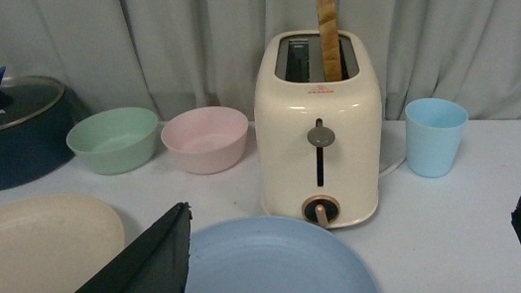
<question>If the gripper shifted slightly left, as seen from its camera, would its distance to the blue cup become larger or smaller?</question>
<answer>larger</answer>
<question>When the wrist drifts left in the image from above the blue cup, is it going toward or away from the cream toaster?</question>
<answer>toward</answer>
